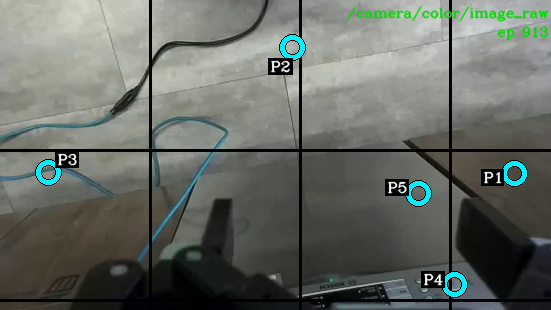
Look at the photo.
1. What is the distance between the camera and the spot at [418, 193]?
86.5 cm
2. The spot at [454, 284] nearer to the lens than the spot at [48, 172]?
Yes
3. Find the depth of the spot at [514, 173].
88.5 cm
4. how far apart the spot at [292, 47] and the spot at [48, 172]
83.9 cm
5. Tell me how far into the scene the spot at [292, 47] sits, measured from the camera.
120.3 cm
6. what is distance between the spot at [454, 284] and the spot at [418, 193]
33.6 cm
